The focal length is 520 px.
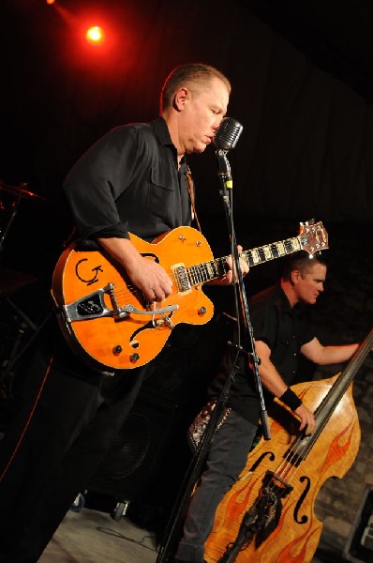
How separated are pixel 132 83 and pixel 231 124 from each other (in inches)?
167

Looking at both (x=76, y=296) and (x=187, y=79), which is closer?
(x=76, y=296)

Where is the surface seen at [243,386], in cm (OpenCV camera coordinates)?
(44, 81, 407)

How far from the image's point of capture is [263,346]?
13.5 feet

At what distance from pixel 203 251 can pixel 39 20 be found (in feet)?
15.2

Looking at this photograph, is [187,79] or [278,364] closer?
[187,79]

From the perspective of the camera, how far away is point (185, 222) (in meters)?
2.76

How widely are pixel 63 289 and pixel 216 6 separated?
509cm

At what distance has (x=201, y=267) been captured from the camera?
2.64 metres

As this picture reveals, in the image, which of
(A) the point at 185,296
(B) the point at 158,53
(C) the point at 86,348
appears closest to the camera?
(C) the point at 86,348

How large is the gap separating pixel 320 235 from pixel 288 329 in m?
1.17

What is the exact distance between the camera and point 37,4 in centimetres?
589

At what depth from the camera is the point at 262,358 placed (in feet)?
13.4

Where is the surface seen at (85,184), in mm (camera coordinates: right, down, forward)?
(-410, -395, 2133)

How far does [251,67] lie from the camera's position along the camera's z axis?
631 centimetres

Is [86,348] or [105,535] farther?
[105,535]

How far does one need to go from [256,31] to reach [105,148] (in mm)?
4838

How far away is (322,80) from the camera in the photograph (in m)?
6.62

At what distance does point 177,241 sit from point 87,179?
595mm

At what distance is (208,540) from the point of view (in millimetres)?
3934

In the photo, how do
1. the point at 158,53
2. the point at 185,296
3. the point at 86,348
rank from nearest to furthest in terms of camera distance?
the point at 86,348
the point at 185,296
the point at 158,53

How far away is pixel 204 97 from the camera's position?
2592 millimetres

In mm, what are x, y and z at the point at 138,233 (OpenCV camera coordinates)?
(-226, -226, 2451)
